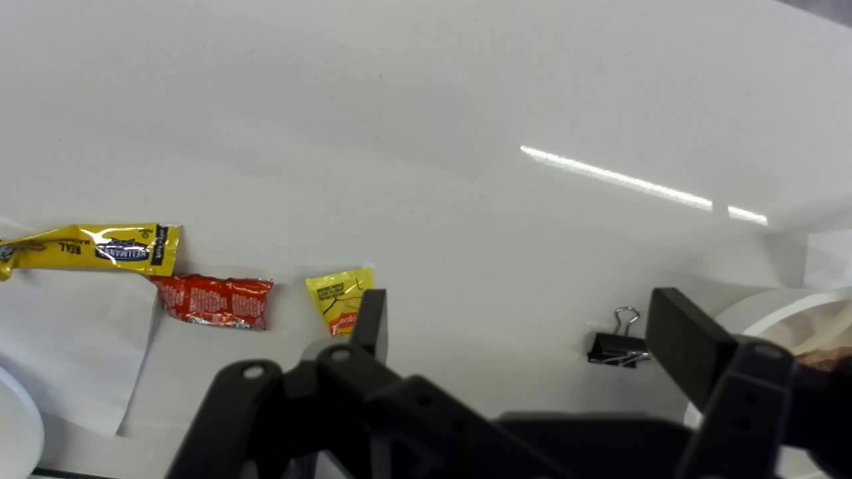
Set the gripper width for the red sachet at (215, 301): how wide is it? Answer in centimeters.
2.8
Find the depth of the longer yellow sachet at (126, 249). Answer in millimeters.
262
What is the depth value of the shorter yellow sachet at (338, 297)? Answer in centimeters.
28.5
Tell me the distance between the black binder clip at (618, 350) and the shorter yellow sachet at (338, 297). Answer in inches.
7.0
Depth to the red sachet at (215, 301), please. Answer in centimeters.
27.6
